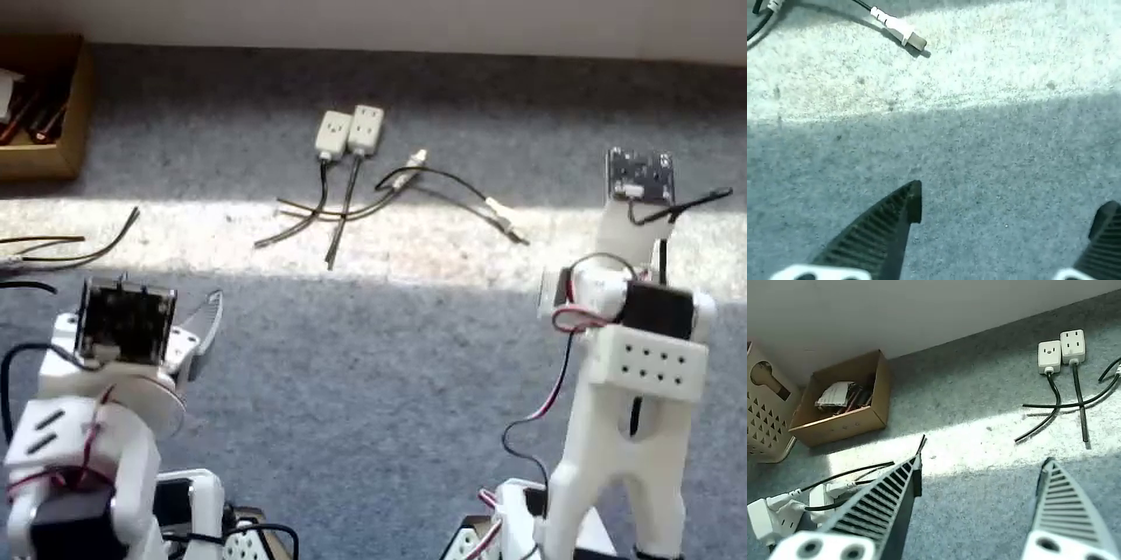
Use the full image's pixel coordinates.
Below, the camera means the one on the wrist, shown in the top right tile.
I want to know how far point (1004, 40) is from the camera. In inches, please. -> Around 9.9 inches.
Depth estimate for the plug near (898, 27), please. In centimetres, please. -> Around 24.5 centimetres.
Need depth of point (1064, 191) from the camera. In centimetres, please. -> Around 24.4 centimetres.
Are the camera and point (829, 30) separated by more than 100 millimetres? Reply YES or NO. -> YES.
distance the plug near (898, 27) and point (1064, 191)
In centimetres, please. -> Around 21.6 centimetres.
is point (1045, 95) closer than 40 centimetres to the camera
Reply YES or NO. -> YES.
